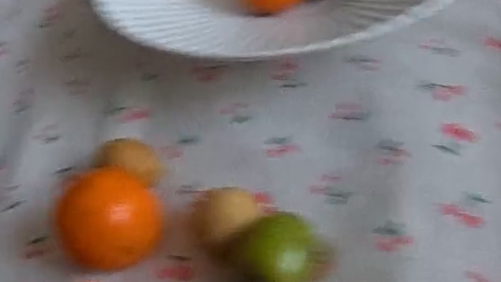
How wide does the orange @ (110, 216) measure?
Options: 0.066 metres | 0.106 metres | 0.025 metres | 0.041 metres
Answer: 0.041 metres
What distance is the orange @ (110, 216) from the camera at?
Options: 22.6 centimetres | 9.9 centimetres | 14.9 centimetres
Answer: 22.6 centimetres
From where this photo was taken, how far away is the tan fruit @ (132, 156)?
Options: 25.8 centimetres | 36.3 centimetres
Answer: 25.8 centimetres
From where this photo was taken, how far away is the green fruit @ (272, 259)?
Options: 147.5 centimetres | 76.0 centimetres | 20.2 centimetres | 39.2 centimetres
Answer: 20.2 centimetres
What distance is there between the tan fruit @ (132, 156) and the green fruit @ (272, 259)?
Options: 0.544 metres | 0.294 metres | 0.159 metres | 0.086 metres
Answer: 0.086 metres
